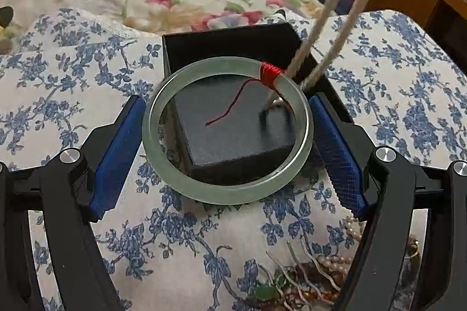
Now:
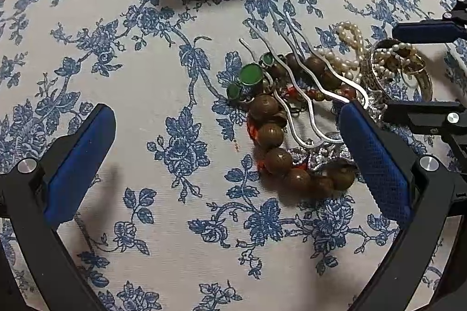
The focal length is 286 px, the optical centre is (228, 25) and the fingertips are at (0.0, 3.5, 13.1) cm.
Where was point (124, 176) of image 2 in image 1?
out of view
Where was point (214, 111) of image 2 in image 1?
[233, 309]
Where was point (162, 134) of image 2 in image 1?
out of view
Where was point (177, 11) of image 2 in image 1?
[199, 218]
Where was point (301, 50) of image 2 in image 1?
[311, 252]
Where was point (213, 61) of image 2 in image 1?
[233, 269]
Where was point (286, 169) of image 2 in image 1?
out of view
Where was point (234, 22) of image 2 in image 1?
[253, 228]
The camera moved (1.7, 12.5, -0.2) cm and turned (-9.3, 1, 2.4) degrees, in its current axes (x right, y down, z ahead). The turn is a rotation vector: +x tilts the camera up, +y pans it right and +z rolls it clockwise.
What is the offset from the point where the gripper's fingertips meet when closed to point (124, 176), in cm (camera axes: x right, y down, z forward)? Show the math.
Same point in image 1: out of view, so can't triangulate
Estimated depth: about 12.2 cm
Right of the camera: about -5.2 cm
Down from the camera: about 7.6 cm
From the fingertips = (right, down, depth) - fingertips = (-5.2, 7.6, 12.2) - (0.0, 3.5, 13.1) = (-5.2, 4.1, -0.9) cm
Between the fingers? no
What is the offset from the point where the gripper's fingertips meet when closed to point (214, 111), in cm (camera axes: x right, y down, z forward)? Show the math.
Same point in image 1: (233, 309)
Lens distortion: too large to triangulate
Estimated depth: about 15.4 cm
Right of the camera: about -0.8 cm
Down from the camera: about 4.8 cm
From the fingertips = (right, down, depth) - fingertips = (-0.8, 4.8, 15.4) - (0.0, 3.5, 13.1) = (-0.8, 1.3, 2.3) cm
Between the fingers? no
